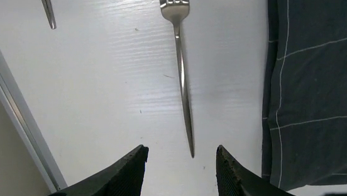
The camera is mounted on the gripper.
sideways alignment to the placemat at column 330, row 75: Right: 15.2cm.
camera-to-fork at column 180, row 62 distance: 25.5cm.
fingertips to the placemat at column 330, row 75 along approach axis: 11.7cm.
